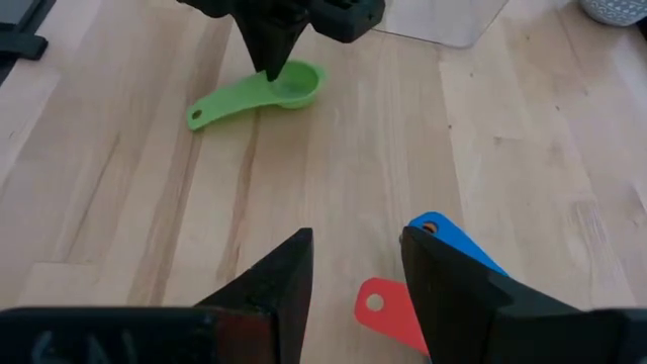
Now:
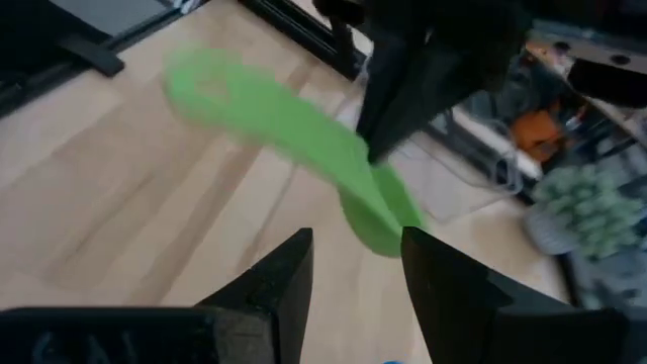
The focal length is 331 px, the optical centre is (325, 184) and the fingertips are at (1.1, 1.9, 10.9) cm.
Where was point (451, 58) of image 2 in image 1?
out of view
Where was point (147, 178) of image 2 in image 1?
[116, 138]
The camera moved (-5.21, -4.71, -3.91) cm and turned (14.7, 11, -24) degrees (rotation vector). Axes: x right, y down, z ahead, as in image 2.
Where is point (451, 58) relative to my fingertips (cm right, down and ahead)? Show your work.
Same point in image 1: out of view, so can't triangulate
Depth: about 14.2 cm
Right of the camera = (x - centre x) * depth / focal length = (451 - 325) * 14.2 / 331 = 5.4 cm
Down from the camera = (y - centre y) * depth / focal length = (58 - 184) * 14.2 / 331 = -5.4 cm
From the fingertips = (right, down, depth) - fingertips = (5.4, -5.4, 14.2) - (1.1, 1.9, 10.9) = (4.3, -7.3, 3.3) cm
Would closing now pinch that exact spot? no
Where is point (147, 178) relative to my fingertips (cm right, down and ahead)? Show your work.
Same point in image 1: (116, 138)
Lens distortion: small
Without the rotation = (116, 138) rotated by (-14.7, -11, 24) degrees = (51, 117)
Parallax in x = 51 - 147 = -96 px
Pixels from centre = 51 - 325 = -274 px
Depth = (focal length * move right - pixels from centre * move ahead) / parallax = (331 * (-5.21) - (-274) * (-3.91)) / (-96) = (-1724.51 - 1071.34) / (-96) = -2795.85 / (-96) = 29.1 cm
Right of the camera: about -15.8 cm
Down from the camera: about -0.6 cm
From the fingertips = (right, down, depth) - fingertips = (-15.8, -0.6, 29.1) - (1.1, 1.9, 10.9) = (-16.9, -2.5, 18.2) cm
Would closing now pinch that exact spot? no
